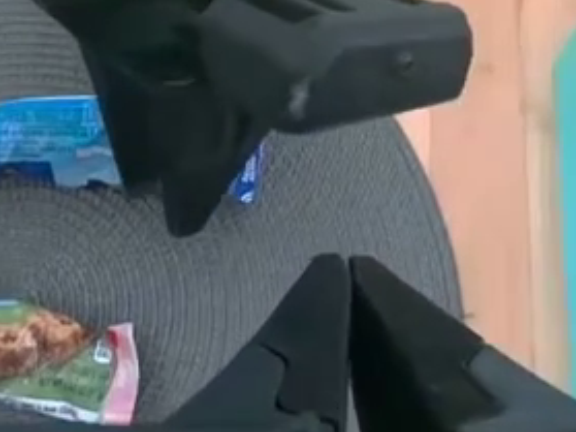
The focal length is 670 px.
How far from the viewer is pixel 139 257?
276mm

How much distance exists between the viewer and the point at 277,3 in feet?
0.424

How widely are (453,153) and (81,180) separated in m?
0.167

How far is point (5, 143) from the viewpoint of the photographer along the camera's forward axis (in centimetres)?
25.5

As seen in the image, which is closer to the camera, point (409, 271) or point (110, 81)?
point (110, 81)

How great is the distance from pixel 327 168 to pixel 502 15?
129 millimetres

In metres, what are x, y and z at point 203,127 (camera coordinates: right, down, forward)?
(-0.024, -0.026, 0.188)

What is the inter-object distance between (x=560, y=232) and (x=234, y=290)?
152mm

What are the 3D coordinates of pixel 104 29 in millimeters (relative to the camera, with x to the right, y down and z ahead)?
(-52, -53, 186)

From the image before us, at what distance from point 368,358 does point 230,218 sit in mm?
201

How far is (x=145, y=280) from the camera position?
0.274 metres

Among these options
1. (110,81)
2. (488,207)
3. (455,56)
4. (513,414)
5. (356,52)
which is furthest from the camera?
(488,207)

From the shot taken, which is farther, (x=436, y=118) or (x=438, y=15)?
(x=436, y=118)

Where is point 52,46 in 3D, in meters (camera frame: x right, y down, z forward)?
(-0.107, -0.077, 0.296)

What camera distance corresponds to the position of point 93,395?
25.4cm

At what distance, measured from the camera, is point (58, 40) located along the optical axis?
0.297 metres

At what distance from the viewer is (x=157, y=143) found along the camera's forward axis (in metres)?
0.197

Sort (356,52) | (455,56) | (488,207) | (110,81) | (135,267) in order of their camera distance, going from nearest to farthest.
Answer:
(356,52), (455,56), (110,81), (135,267), (488,207)

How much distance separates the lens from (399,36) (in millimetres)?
129

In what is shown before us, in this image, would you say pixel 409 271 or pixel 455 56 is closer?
pixel 455 56

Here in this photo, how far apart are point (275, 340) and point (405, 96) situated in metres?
0.079

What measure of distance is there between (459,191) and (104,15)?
18.3cm

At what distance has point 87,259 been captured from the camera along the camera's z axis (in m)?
0.273
